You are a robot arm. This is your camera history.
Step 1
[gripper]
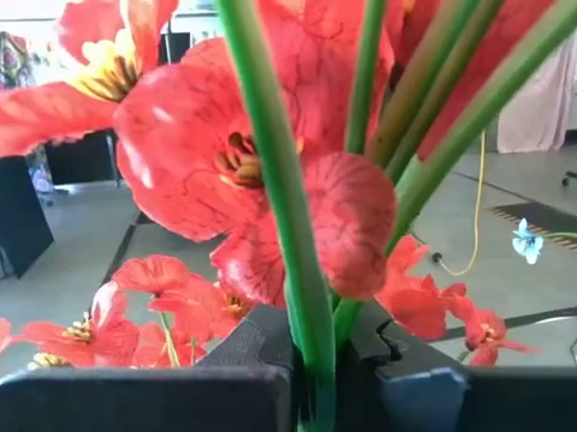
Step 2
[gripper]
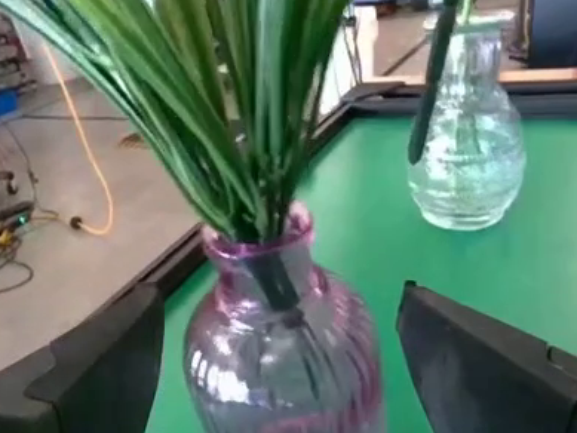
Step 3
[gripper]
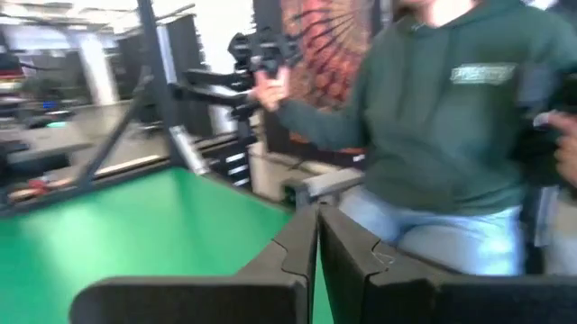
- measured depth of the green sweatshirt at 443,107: 0.47 metres.
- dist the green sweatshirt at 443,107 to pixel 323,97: 1.92 metres.
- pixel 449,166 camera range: 0.49 metres.
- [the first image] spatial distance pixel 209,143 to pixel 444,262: 2.78 metres.
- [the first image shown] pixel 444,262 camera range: 2.63 metres.
